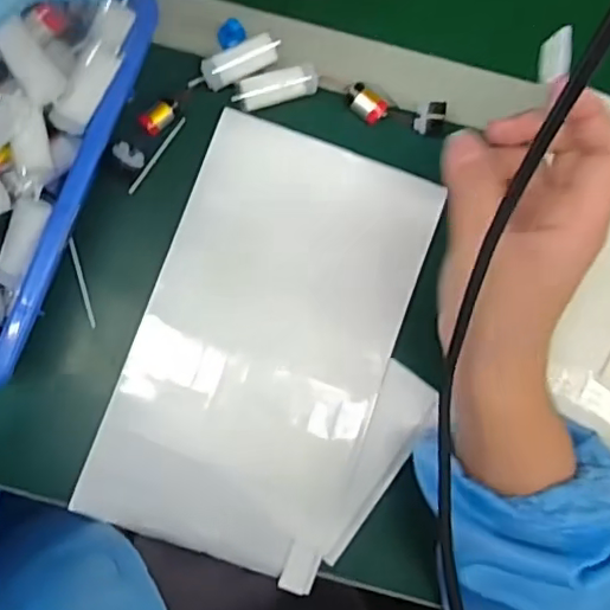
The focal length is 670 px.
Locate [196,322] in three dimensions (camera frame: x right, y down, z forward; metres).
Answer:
(-0.068, 0.010, 0.411)

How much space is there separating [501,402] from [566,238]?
8.6 centimetres

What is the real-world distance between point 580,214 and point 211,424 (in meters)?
0.23

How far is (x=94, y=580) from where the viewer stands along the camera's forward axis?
1.031 ft

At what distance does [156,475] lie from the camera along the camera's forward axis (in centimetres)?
40.3

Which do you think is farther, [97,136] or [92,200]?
[92,200]

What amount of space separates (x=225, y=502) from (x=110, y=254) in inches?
6.54

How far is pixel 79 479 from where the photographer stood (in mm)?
398

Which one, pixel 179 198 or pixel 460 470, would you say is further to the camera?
pixel 179 198

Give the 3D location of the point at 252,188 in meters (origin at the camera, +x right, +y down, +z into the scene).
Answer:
(-0.034, -0.073, 0.412)

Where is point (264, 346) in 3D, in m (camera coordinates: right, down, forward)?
(-0.026, 0.024, 0.415)

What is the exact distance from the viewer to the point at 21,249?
1.158 feet

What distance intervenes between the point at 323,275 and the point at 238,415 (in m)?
0.10

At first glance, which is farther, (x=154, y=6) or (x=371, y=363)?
(x=371, y=363)

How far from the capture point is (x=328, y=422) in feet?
1.37

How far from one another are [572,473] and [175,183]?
273 mm

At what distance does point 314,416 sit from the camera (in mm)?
417

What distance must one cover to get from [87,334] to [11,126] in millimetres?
139

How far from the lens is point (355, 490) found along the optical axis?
42.1cm

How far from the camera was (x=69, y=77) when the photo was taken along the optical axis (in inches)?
13.45

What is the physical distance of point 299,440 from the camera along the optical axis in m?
0.42
